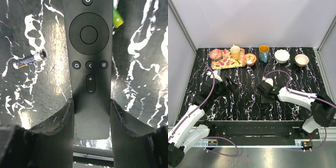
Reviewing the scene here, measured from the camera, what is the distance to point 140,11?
5.81 inches

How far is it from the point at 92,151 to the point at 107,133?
0.394 ft

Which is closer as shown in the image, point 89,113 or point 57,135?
point 57,135

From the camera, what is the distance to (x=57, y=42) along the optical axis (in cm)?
17.7

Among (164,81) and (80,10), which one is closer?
(80,10)

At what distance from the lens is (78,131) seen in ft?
0.500

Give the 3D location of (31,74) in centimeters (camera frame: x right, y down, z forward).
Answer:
(-7.4, -1.3, 20.2)

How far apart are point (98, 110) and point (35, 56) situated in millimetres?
106

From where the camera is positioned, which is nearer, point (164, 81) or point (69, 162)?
point (69, 162)

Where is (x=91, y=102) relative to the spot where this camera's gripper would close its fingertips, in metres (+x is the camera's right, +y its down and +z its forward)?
(-0.004, -0.003, -0.012)

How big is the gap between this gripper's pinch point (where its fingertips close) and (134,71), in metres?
0.072

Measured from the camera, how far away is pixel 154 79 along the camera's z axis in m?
0.175

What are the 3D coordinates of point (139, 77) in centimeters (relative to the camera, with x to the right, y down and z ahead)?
(7.4, -0.9, 17.7)

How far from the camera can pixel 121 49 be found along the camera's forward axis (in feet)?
0.548

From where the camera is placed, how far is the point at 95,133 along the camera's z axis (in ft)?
0.505

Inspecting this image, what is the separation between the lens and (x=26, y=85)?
210 millimetres

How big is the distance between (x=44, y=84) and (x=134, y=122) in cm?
15.2

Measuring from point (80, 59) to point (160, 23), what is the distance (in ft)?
0.351

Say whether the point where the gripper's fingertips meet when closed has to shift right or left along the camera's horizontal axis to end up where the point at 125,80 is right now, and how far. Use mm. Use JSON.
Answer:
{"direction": "right", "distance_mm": 45}

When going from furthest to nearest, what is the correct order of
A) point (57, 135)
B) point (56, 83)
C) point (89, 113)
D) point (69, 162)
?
point (56, 83)
point (89, 113)
point (69, 162)
point (57, 135)

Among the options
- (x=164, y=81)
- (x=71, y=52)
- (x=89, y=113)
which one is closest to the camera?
(x=71, y=52)

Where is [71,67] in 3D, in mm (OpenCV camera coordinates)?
(-11, -14, 122)

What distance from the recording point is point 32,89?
0.211 meters

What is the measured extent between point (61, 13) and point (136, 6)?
85mm

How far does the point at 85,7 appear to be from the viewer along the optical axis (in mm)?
101

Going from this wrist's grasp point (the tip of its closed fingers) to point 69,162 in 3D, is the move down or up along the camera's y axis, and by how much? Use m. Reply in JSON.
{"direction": "down", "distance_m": 0.033}

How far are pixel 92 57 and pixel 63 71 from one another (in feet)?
0.277
